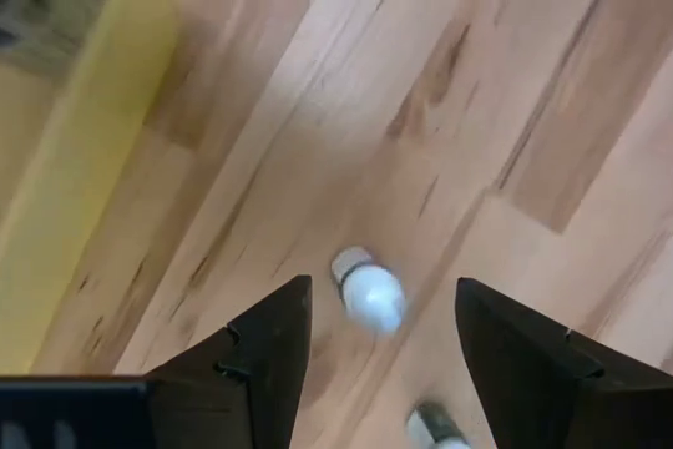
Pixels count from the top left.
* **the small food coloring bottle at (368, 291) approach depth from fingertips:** 0.7 cm
